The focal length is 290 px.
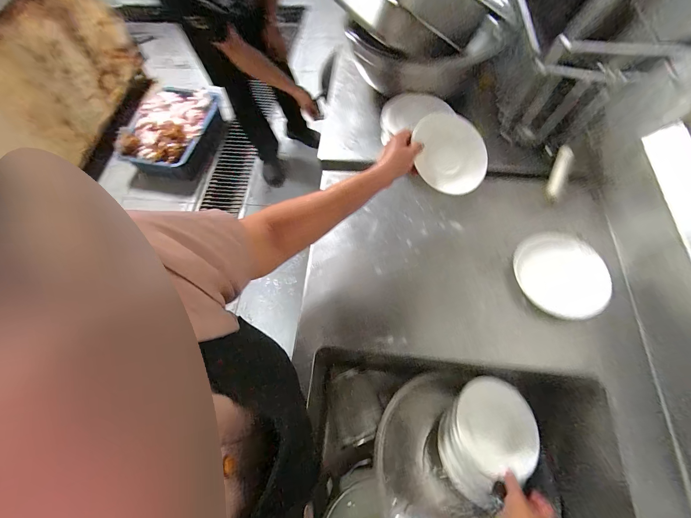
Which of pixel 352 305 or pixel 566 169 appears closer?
pixel 352 305

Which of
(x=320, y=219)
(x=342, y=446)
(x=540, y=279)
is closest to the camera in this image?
(x=320, y=219)

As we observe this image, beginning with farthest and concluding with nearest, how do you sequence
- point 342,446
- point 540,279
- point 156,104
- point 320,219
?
point 156,104
point 342,446
point 540,279
point 320,219

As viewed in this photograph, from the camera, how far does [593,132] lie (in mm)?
602

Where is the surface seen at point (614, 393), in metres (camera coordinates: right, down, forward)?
(0.443, 0.223, 0.484)

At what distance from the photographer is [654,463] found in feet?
1.363

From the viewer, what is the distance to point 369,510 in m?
0.544

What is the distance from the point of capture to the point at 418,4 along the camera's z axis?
0.565 m

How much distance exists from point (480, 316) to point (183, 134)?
179.1 centimetres

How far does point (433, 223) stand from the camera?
57.3cm

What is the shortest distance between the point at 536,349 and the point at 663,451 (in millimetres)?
195

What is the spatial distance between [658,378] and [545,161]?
457 millimetres

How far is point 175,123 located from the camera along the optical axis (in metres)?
1.752

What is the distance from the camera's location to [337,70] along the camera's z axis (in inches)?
33.33

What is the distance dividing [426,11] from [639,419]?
2.613ft

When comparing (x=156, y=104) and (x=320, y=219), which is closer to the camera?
(x=320, y=219)

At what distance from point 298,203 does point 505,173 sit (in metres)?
0.508

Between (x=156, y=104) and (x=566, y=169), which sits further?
(x=156, y=104)

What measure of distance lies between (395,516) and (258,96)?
1973mm

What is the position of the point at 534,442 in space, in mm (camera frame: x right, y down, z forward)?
(330, 320, 513)

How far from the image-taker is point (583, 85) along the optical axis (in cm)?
53.4

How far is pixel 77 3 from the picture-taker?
1.628 meters

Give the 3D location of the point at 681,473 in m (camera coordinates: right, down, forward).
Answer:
(0.451, 0.288, 0.394)
